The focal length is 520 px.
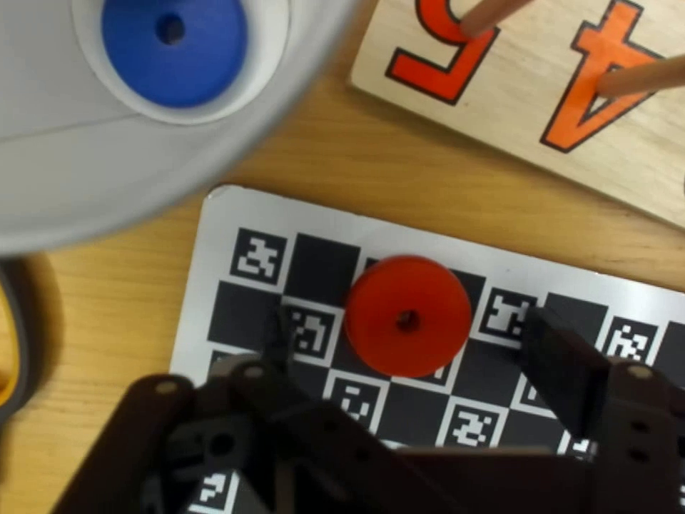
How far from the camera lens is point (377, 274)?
15.3 centimetres

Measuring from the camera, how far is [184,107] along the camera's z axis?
0.456ft

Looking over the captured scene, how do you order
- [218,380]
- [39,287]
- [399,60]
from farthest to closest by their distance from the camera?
[39,287] → [399,60] → [218,380]

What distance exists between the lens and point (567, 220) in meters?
0.167

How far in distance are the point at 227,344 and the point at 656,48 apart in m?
0.148

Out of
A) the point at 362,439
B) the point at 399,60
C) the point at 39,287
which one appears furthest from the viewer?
the point at 39,287

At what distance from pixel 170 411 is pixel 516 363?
0.113 m

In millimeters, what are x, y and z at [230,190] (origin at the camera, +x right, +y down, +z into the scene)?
(-34, -20, 156)

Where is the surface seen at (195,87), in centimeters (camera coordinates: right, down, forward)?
(-3.9, -4.5, 13.7)

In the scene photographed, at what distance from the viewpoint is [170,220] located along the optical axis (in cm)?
16.3

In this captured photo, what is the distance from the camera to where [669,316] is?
0.561 ft

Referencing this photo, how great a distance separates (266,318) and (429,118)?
7.7 centimetres

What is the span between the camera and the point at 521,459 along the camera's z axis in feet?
0.316

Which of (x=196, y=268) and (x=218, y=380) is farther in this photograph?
(x=196, y=268)

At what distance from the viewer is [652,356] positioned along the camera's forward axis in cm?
17.3

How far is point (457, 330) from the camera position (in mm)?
157

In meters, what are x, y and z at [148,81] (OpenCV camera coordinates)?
(-0.052, -0.047, 0.137)

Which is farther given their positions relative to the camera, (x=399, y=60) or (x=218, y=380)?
(x=399, y=60)

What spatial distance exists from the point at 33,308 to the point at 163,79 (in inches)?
3.48

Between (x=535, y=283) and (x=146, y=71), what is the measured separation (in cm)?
12.9

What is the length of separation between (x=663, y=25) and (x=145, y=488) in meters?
0.166

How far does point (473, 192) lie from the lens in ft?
0.539
